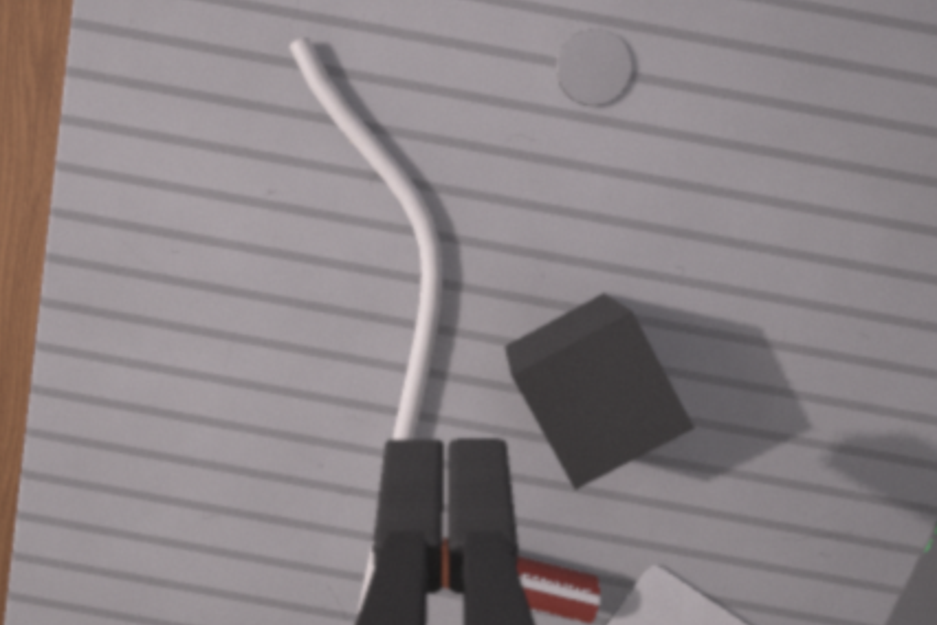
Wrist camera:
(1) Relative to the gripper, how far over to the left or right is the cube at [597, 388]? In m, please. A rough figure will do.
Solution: 0.04 m right
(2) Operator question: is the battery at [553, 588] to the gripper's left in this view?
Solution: no
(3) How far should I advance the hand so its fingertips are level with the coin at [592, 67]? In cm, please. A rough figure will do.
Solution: 11 cm
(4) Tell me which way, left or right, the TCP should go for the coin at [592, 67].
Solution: right
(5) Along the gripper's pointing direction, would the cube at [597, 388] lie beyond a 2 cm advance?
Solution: yes
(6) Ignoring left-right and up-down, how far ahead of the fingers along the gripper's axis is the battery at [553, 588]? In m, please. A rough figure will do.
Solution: 0.04 m
